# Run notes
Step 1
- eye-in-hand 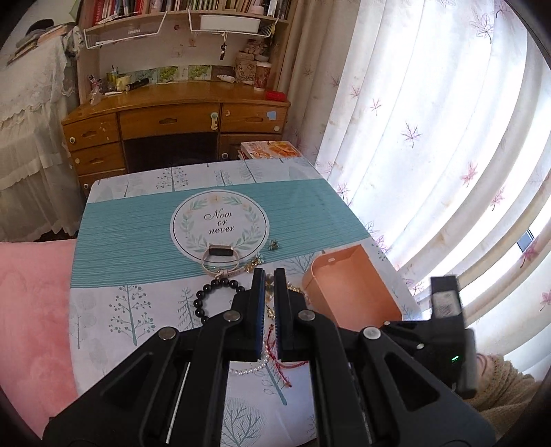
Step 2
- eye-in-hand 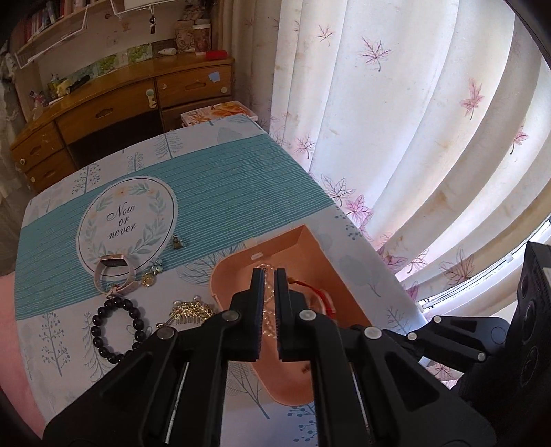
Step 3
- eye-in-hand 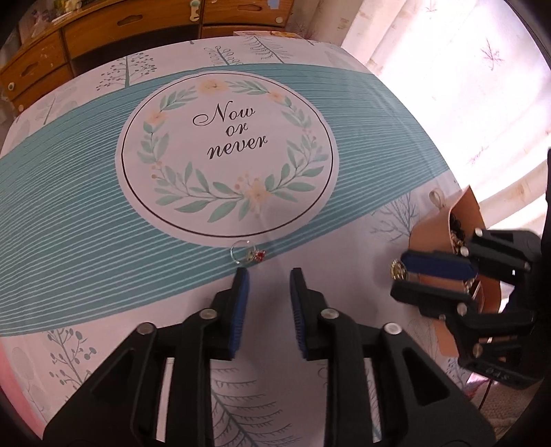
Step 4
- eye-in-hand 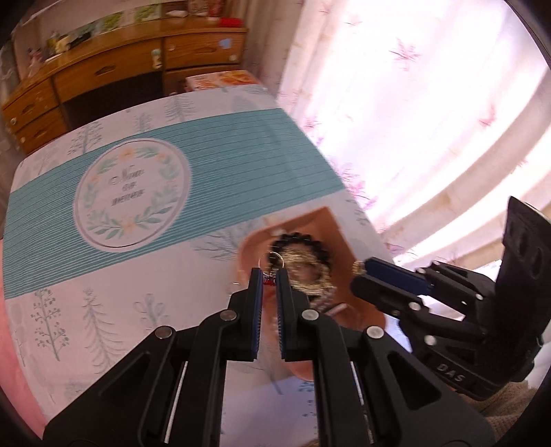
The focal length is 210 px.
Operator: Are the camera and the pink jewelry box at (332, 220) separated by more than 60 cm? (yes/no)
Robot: No.
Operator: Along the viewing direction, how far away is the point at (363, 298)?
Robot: 12.2 cm.
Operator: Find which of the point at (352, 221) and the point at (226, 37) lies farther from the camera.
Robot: The point at (226, 37).
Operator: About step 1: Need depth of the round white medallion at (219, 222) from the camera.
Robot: 42.6 cm.
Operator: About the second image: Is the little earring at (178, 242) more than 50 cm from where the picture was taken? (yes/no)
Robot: No.
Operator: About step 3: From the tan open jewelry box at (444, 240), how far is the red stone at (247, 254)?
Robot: 15.8 cm.
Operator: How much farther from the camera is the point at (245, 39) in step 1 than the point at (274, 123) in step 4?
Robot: 62.9 cm.
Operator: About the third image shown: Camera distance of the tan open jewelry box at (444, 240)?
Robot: 12.9 cm.
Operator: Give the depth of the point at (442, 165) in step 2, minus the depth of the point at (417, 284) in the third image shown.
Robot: 13.6 cm.
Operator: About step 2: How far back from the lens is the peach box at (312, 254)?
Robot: 25.9 cm.
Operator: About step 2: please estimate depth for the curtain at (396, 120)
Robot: 29.8 cm.
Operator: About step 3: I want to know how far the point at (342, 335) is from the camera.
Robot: 6.5 cm.
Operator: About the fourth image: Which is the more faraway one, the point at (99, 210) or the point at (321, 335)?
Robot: The point at (99, 210).
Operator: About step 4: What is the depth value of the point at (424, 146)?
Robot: 28.7 cm.
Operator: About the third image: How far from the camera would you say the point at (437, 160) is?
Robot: 25.3 cm.
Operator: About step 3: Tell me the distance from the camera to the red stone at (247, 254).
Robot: 13.6 cm.
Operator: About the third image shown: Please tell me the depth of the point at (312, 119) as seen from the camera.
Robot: 20.1 cm.
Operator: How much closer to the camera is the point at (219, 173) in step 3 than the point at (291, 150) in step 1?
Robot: 77.2 cm.
